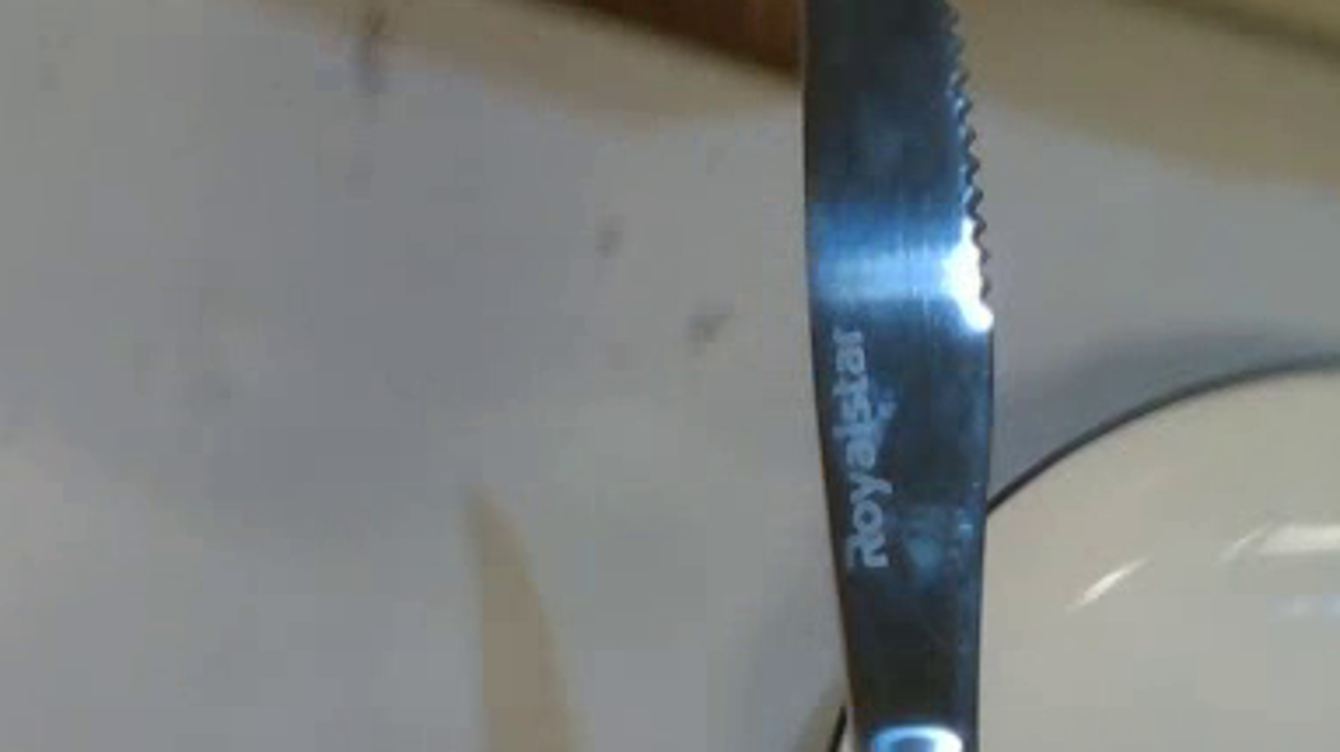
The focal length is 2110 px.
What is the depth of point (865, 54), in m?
0.170
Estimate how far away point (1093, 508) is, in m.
0.359
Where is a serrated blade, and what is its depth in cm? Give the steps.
Location: (890, 295)
Edge pixels: (814, 344), (992, 332)
Span in pixels = √((992 − 814)² + (344 − 332)²) = 178 px
True span ≈ 1.4 cm
Depth = focal length × true span ÷ span in pixels = 2110 × 1.4 ÷ 178 = 16.6 cm
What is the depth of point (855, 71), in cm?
17.0
